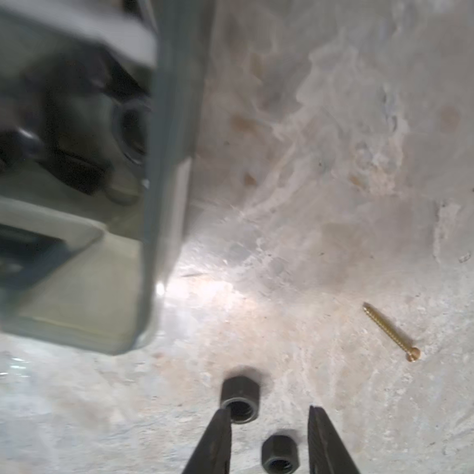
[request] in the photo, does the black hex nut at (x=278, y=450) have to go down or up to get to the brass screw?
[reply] up
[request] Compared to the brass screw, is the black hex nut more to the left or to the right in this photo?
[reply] left
